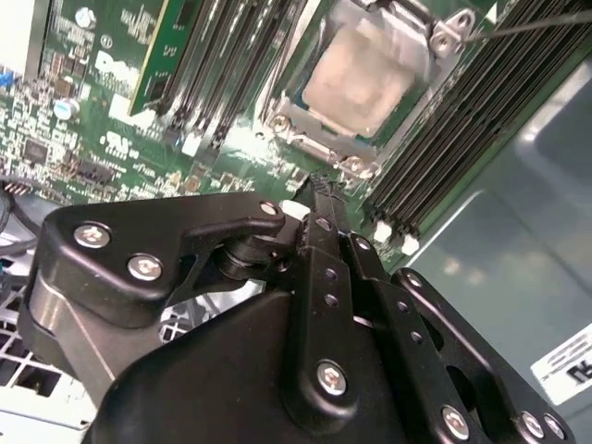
Query: Which is nearest the camera out of pixel (32, 364) and pixel (117, 315)?
Result: pixel (117, 315)
Query: Give me the direct distance from pixel (400, 316) to pixel (117, 315). [meters]
Result: 0.063 m
Query: How far away does pixel (293, 244) sit from the point where this was shot (meters)?
Result: 0.113 m
